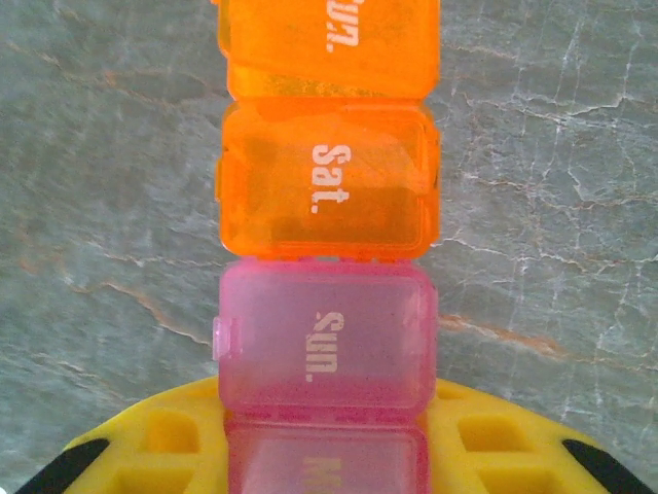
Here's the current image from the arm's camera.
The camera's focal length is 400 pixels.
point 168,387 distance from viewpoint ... 17 centimeters.
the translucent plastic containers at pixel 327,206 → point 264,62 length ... 3 centimeters.
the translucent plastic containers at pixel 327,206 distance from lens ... 7 centimeters.
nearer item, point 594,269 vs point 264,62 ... Point 264,62.
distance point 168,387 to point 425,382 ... 14 centimeters.
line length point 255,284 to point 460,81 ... 13 centimeters.
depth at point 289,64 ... 7 centimeters.
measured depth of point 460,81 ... 16 centimeters.
